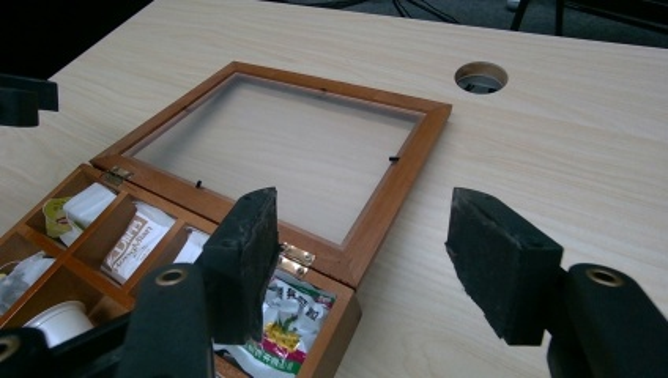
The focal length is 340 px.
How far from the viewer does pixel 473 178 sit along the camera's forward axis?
0.907ft

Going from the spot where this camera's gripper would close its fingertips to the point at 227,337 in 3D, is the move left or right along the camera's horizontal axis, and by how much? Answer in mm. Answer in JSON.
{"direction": "left", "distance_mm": 31}

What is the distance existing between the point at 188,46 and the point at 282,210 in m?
0.318

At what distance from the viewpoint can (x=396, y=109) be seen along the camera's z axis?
0.315m

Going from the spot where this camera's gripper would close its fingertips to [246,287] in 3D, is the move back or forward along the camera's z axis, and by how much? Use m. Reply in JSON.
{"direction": "back", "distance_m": 0.042}

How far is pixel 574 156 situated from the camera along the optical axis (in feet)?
0.891

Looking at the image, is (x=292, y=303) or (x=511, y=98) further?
(x=511, y=98)

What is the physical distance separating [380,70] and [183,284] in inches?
13.82

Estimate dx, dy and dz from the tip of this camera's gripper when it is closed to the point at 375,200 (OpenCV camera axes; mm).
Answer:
(20, 2, 122)

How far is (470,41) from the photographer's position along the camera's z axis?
0.374 meters

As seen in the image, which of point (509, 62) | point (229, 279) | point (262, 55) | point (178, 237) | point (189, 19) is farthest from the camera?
point (189, 19)

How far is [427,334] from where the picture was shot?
0.714 feet

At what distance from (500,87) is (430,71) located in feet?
0.228

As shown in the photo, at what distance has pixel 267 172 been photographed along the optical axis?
1.033 feet

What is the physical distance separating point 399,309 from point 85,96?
46.5 centimetres

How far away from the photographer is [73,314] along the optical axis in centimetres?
22.5

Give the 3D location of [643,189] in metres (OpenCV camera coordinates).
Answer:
(0.225, 0.001, 0.246)

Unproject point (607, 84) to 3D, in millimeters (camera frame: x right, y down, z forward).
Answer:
(248, -95, 308)

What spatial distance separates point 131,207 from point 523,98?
0.350 m

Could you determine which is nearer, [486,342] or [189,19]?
[486,342]

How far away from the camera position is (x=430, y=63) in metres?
0.363

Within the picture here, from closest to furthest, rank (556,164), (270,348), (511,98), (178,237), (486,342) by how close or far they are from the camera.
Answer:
(270,348) < (486,342) < (178,237) < (556,164) < (511,98)

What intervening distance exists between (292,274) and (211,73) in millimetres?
317

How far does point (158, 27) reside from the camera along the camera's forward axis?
1.683 ft

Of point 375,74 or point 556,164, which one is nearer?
point 556,164

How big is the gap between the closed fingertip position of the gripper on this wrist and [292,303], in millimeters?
108

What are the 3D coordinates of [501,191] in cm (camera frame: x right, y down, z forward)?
(13.1, 0.2, 26.6)
